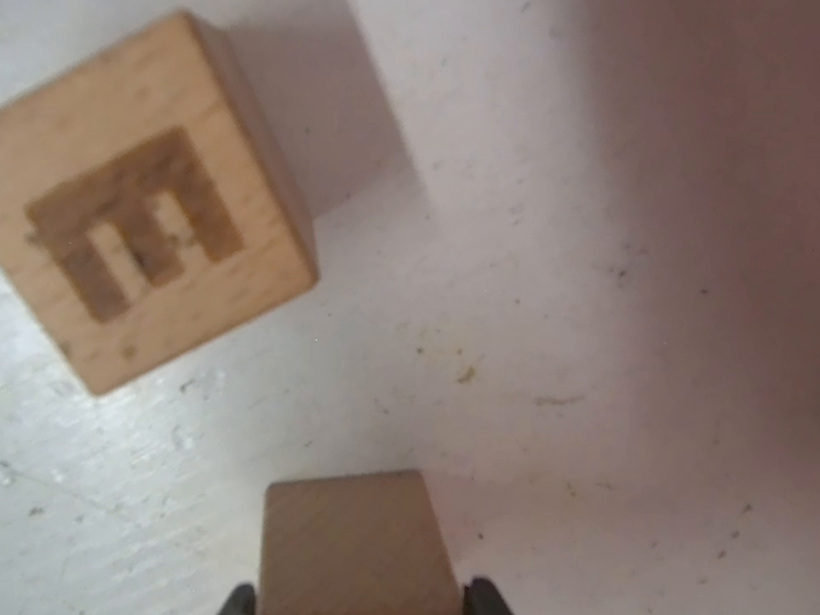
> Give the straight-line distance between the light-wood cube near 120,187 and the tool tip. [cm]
7.5 cm
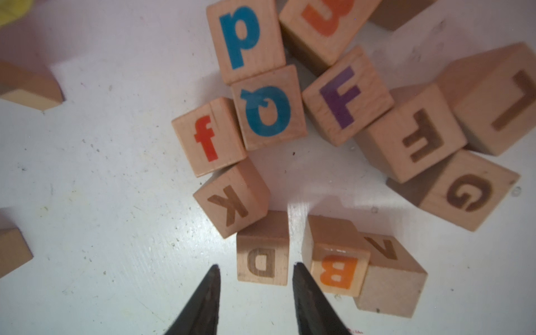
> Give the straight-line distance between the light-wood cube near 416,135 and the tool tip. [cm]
9.3 cm
